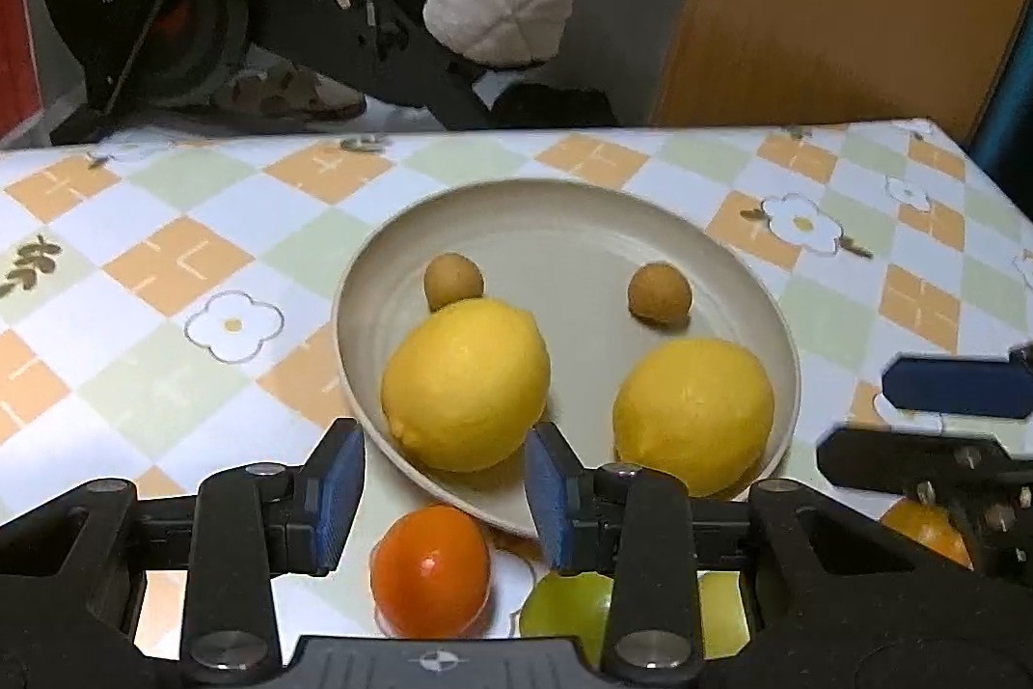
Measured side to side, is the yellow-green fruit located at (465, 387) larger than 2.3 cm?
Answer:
yes
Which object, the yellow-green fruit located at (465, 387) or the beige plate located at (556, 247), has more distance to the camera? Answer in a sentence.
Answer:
That would be the beige plate.
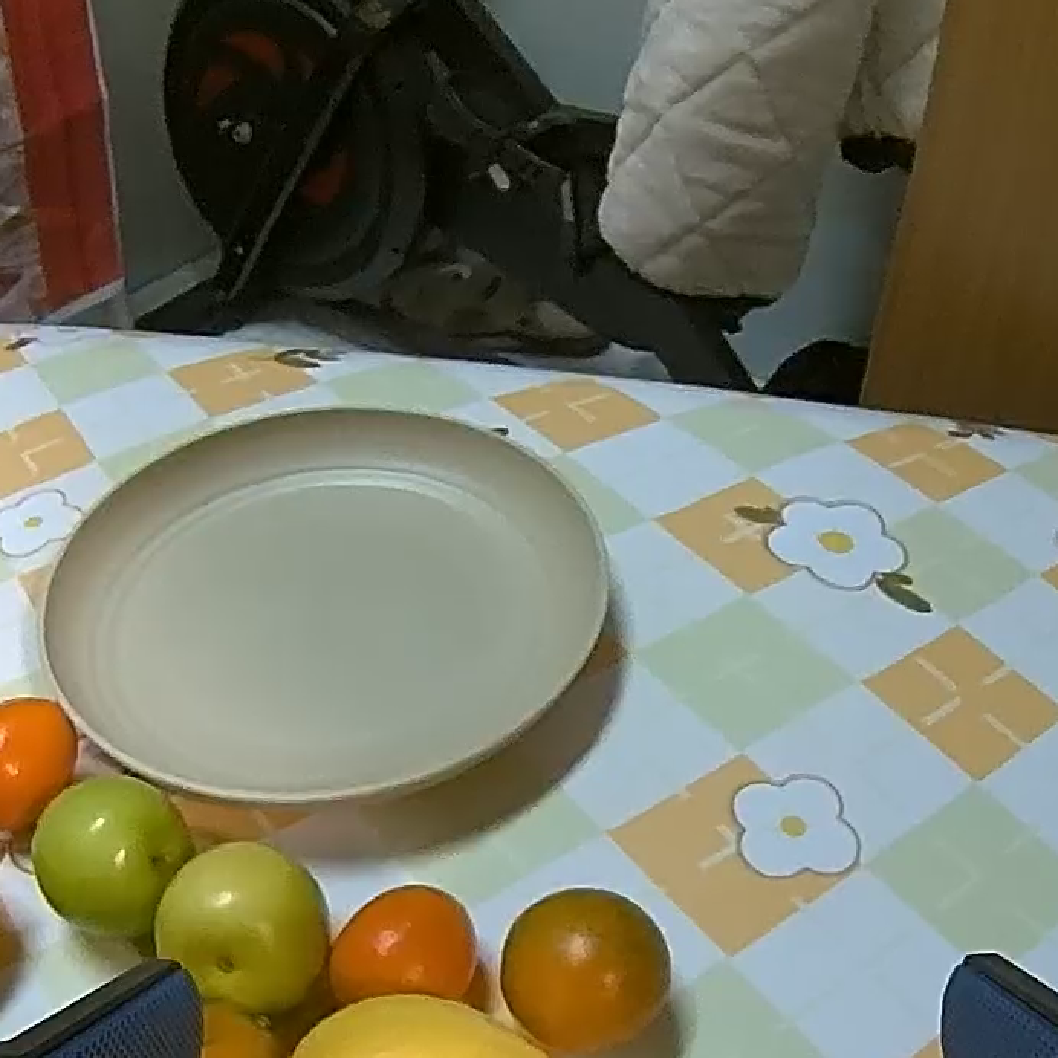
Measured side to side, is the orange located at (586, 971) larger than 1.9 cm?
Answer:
yes
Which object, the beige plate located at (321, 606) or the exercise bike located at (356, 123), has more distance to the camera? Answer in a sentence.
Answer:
That would be the exercise bike.
